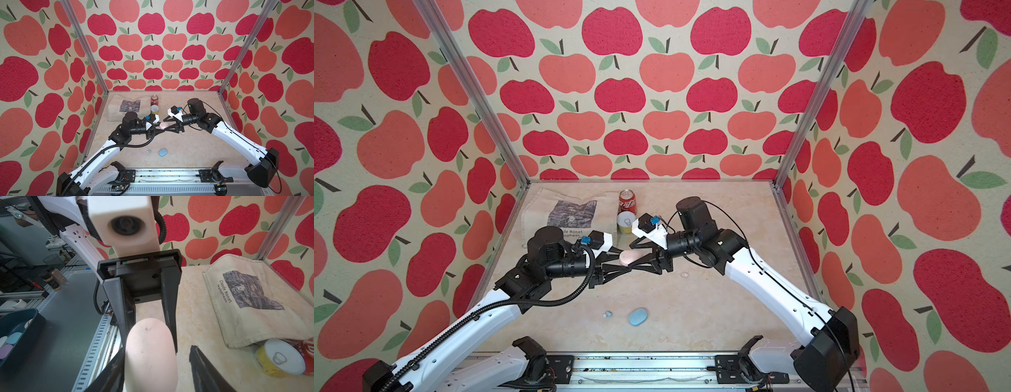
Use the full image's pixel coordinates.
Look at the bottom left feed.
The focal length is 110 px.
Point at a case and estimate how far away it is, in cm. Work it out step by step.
Position in the image: (150, 353)
Endpoints: (125, 354), (175, 354)
Size in pixels = 175 − 125 = 50 px
Real size ≈ 4.0 cm
Distance = focal length × real size ÷ size in pixels = 110 × 4.0 ÷ 50 = 8.8 cm
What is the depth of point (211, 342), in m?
0.37
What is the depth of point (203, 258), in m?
0.69
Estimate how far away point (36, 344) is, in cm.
43.2
